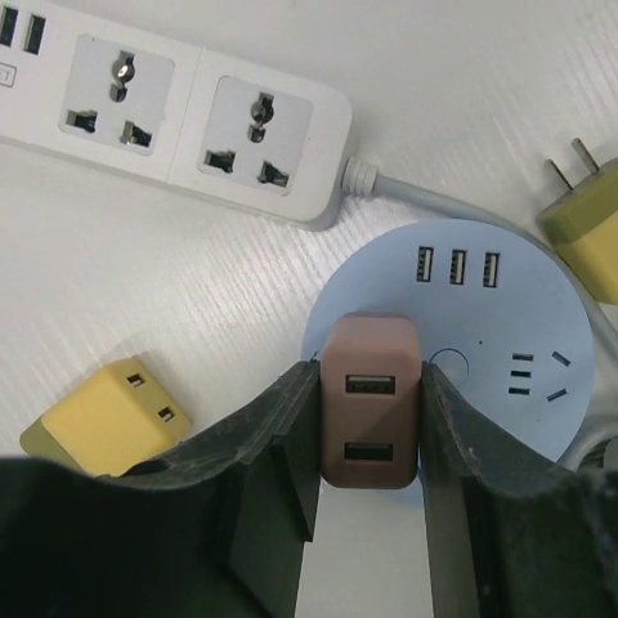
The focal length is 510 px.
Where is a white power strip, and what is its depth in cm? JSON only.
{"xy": [86, 89], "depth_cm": 16.8}
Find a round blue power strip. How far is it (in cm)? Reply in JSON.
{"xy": [498, 314], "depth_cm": 18.0}
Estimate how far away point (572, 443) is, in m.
0.203
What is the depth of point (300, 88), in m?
0.170
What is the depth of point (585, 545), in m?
0.031
